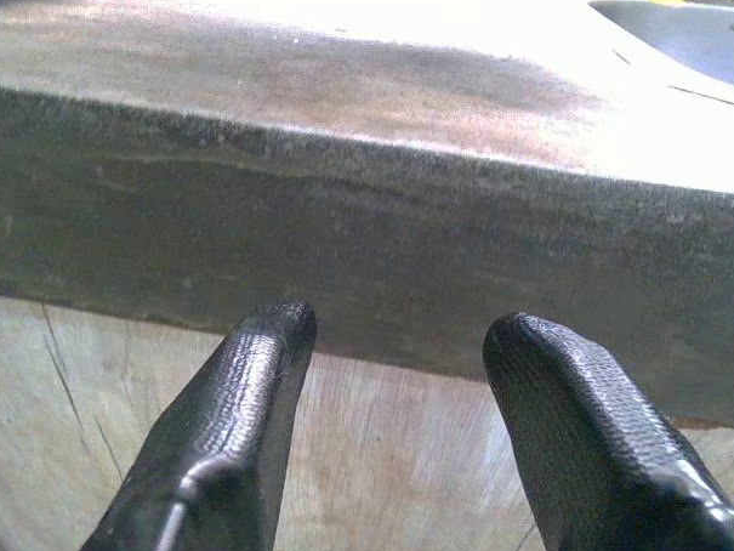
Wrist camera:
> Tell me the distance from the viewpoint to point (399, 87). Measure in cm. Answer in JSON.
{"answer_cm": 15.8}
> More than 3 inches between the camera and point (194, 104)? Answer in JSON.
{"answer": true}
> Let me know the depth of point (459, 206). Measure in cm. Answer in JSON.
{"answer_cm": 12.5}
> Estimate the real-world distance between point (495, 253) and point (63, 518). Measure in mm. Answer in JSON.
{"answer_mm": 375}
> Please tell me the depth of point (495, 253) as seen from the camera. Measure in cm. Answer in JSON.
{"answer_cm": 13.2}
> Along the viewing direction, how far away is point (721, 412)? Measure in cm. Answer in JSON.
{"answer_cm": 15.5}
